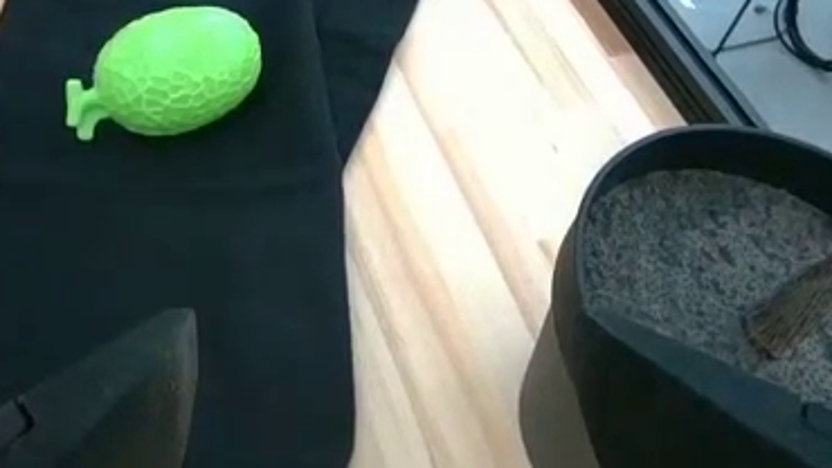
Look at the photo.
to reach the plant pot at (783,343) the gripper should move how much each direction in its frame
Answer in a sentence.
Travel 107 mm right, 41 mm down and 68 mm forward.

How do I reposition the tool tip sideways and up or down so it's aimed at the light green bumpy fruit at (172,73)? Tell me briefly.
72 mm left and 6 mm up.

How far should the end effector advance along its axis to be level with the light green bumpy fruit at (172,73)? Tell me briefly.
191 mm forward.

